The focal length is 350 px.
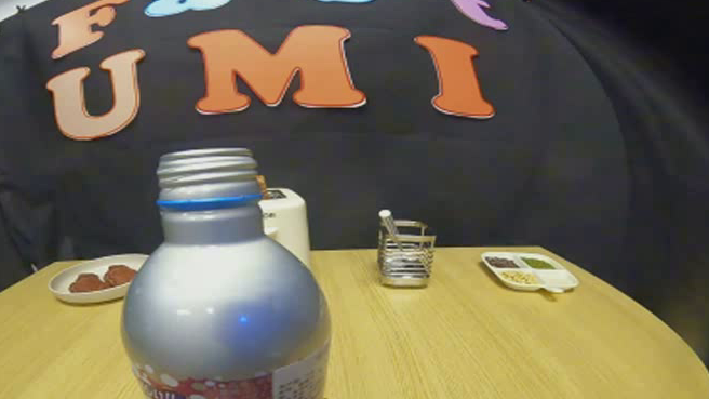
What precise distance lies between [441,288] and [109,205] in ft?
2.583

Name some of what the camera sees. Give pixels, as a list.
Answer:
- small wire rack holder (406, 253)

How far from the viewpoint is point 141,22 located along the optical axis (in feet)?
2.179

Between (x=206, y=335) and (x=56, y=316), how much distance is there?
1.843 ft

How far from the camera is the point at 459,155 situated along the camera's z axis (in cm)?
80.5

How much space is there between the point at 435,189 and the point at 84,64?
3.142 ft

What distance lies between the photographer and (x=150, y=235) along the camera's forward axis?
748 mm

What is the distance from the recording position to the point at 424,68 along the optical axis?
2.524 ft

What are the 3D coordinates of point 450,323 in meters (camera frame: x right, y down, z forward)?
(0.135, 0.171, 0.418)

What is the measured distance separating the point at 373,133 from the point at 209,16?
1.661 ft

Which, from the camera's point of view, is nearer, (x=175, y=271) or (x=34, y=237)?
(x=175, y=271)

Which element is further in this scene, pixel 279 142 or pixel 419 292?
pixel 279 142

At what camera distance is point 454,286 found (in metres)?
0.541

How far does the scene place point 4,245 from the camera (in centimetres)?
58.3

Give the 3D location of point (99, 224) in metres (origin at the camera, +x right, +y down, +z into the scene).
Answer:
(-0.644, 0.046, 0.722)

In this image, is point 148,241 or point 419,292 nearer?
point 419,292

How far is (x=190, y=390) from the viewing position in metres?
0.074

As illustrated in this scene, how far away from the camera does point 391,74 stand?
0.764 meters
